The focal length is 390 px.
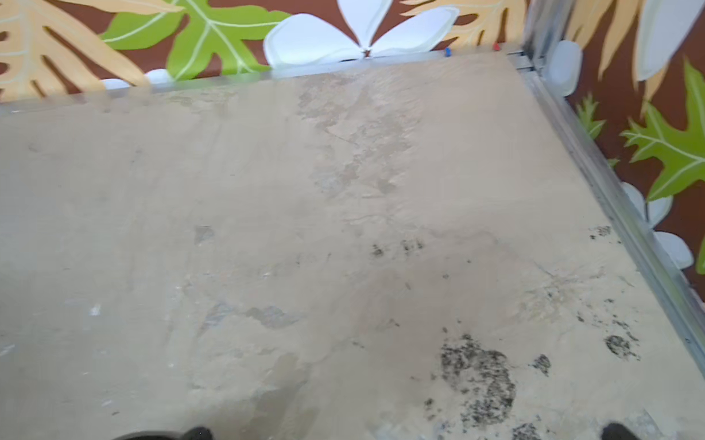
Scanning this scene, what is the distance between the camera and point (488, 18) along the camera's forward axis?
46.9 centimetres

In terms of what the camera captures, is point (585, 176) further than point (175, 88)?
No

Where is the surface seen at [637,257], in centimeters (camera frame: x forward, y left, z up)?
(29.7, -24.2, -3.0)

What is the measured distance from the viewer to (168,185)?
0.37 m

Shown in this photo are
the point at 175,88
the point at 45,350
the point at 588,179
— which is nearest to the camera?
the point at 45,350

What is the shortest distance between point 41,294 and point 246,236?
5.76 inches

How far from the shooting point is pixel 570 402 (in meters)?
0.24

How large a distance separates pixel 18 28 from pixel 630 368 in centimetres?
60.4

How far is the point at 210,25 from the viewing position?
437mm

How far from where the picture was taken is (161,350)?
283 mm

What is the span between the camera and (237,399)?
26.1 centimetres

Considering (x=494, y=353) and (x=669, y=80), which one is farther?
(x=669, y=80)

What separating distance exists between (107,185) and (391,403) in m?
0.30

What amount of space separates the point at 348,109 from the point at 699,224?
34.5 centimetres

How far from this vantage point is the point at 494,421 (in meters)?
0.24

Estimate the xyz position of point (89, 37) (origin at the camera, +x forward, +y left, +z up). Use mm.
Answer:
(434, 262, 172)

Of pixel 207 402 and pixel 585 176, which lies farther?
pixel 585 176

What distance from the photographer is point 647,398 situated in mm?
235

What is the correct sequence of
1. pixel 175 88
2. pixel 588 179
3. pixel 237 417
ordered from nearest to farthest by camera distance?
pixel 237 417 < pixel 588 179 < pixel 175 88

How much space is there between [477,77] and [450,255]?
0.23 meters

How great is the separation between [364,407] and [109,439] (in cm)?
15.6

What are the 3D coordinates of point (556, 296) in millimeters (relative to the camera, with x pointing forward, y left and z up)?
(280, -158, -56)

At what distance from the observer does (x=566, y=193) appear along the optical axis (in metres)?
0.33
